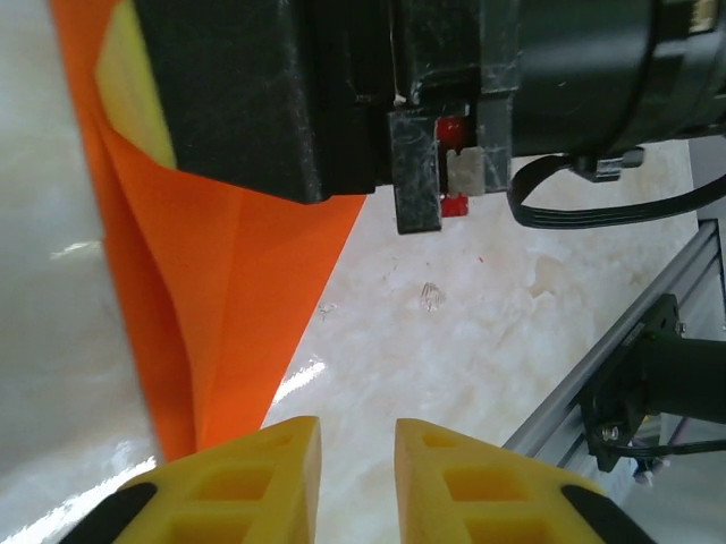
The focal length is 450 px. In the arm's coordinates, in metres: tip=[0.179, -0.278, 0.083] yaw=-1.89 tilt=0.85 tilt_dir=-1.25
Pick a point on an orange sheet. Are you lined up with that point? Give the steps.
Orange sheet: at (222, 266)
Where the gripper would land if lowered straight down: (211, 380)
Error right in the picture: about 0.004 m
Error up in the picture: about 0.038 m
Picture right, in the arm's axes = (cos(yaw), sin(yaw)) = (cos(-1.89), sin(-1.89)) = (-0.314, -0.949)
Picture up, in the arm's axes = (-sin(yaw), cos(yaw)) = (0.949, -0.314)
Move = error right * picture right + error up * picture up = 0.004 * (-0.314, -0.949) + 0.038 * (0.949, -0.314) = (0.035, -0.016) m
Goal = tip + move = (0.179, -0.278) + (0.035, -0.016) = (0.214, -0.294) m
Length of the move = sqrt(0.035^2 + (-0.016)^2) = 0.038 m
Lined up (within 0.02 m)? 0.038 >= 0.02, so no
